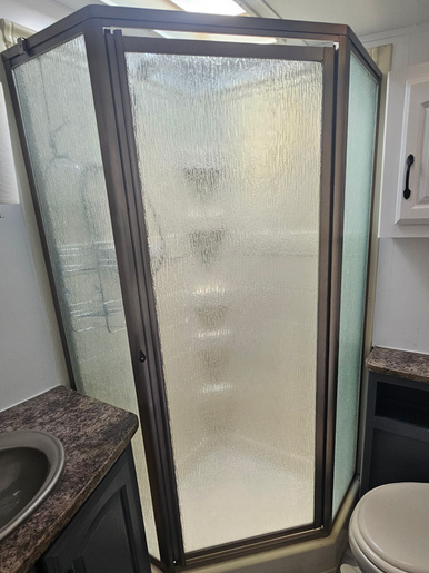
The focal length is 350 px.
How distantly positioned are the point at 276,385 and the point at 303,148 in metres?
0.87

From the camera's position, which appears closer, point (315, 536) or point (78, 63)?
point (78, 63)

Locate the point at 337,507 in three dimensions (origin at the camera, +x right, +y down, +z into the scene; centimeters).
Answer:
(59, 107, 150)

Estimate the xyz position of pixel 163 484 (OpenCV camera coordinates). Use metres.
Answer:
(-0.18, 0.74, 1.23)

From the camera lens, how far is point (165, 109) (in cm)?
113

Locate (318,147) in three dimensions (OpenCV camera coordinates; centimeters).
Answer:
(35, -44, 117)

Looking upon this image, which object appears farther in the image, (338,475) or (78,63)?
(338,475)

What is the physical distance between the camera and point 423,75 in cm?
124

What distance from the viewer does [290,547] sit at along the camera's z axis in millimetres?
1357

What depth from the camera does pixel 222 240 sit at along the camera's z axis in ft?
4.02

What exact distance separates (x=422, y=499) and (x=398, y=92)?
1.56 meters

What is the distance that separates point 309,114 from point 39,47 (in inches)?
33.1

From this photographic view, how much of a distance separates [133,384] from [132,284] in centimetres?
37

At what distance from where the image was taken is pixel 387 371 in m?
1.44

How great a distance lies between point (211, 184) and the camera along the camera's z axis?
1193 millimetres

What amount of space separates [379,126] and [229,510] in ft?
5.78

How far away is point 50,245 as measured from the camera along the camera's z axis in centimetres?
141

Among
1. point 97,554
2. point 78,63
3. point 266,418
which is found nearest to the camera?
point 97,554

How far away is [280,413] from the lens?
1368mm

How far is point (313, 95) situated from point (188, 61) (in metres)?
0.39

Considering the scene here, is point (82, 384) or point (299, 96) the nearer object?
point (299, 96)

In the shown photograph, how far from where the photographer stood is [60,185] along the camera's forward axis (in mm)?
1308

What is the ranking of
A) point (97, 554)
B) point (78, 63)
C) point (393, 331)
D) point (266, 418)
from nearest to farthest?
point (97, 554) → point (78, 63) → point (266, 418) → point (393, 331)
